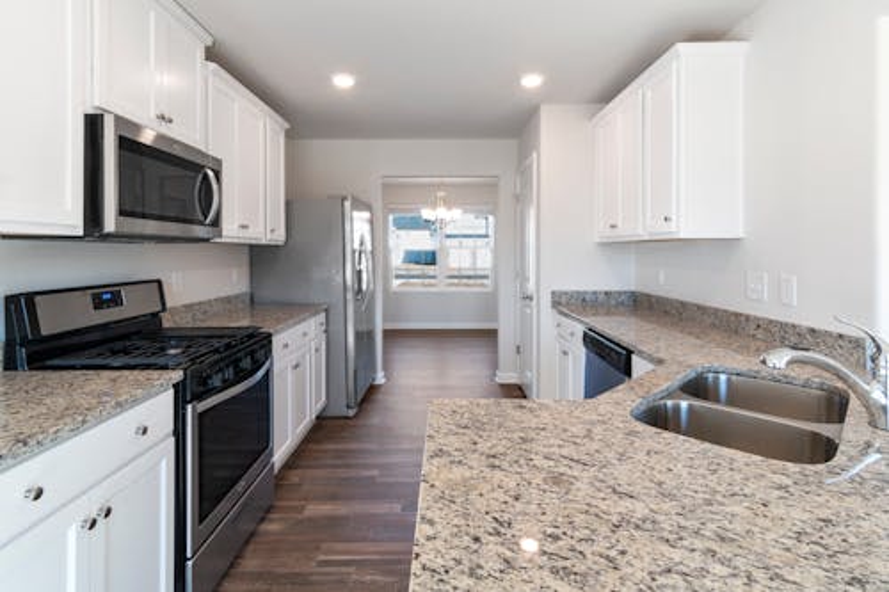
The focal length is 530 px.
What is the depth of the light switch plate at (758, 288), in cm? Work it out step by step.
Edges: (757, 271), (757, 300)
Actual size ≈ 13.8 cm
Size in the image = 300 - 271 = 29 px
Depth = focal length * actual size / size in the image = 530 * 13.8 / 29 = 252.2 cm
